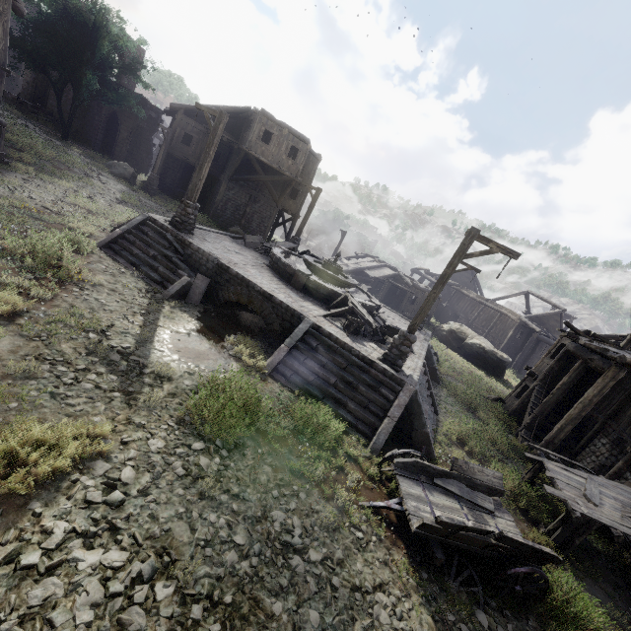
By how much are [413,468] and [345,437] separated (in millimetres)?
1843

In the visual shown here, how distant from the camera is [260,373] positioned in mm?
9055

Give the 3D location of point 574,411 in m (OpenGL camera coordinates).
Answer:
(9.82, -3.65, -11.98)

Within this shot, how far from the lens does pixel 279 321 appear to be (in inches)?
420

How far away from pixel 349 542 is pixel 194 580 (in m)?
2.67

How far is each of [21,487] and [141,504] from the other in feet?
4.56

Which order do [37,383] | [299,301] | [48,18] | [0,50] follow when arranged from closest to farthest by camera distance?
[37,383] → [299,301] → [0,50] → [48,18]

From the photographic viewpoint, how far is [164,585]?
3.70 m

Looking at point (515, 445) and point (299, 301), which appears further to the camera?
point (515, 445)

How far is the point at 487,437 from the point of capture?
12.8 metres

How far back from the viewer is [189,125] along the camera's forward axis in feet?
85.5

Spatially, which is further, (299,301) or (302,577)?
(299,301)

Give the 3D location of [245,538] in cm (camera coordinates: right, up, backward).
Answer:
(-104, -330, -466)

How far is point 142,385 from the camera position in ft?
21.1

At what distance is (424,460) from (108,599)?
6.27m

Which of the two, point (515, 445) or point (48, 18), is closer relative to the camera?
point (515, 445)

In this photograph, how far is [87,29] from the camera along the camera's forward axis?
915 inches

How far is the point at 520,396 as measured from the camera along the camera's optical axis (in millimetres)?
17922

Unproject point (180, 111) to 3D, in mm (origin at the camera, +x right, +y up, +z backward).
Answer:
(-10817, 16365, -25359)

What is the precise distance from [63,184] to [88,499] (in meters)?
18.0

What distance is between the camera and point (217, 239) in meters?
15.0

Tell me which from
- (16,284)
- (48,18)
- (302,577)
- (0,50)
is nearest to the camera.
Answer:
(302,577)

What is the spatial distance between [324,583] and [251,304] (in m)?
8.06
